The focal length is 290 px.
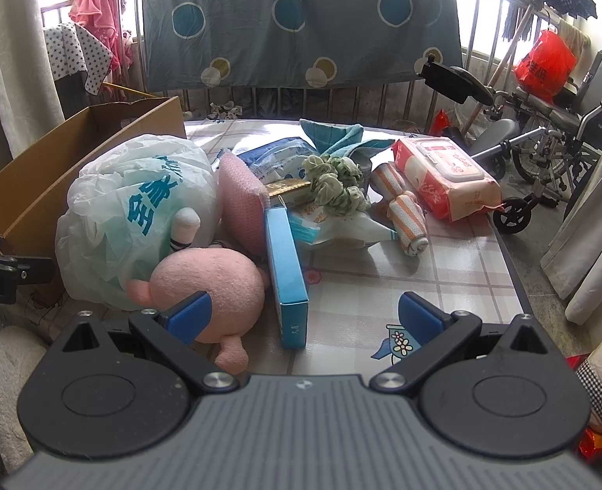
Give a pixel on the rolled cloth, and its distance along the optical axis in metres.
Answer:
(406, 213), 0.326 metres

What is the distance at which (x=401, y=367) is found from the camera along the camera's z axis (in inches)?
2.55

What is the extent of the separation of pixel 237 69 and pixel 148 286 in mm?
1539

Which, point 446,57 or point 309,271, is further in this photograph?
point 446,57

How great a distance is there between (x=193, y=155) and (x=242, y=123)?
317 mm

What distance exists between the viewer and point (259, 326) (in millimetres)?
263

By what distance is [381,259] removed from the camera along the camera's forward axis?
1.067 ft

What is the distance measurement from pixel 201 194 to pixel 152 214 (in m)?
0.055

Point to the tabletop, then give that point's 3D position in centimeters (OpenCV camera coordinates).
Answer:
(437,268), at (16.0, 2.9, 31.7)

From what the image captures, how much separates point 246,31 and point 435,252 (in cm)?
148.3

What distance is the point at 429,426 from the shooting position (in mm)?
45

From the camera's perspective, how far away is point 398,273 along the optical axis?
312mm

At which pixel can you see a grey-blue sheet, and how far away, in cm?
[300,33], 119.4 cm

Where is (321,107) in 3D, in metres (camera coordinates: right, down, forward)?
(0.115, -0.786, 1.546)

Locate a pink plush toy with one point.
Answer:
(209,289)

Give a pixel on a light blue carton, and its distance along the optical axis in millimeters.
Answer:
(285, 268), 223 millimeters

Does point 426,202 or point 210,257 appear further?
point 426,202

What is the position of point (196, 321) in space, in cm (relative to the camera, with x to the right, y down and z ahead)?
(-4.4, 3.2, 11.4)

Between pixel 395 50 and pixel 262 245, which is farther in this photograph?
pixel 395 50

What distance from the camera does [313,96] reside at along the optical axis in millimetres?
1503

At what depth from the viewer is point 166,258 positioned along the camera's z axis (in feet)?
0.724

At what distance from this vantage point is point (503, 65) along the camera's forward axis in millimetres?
1025

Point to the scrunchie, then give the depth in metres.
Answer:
(335, 182), 0.293 metres
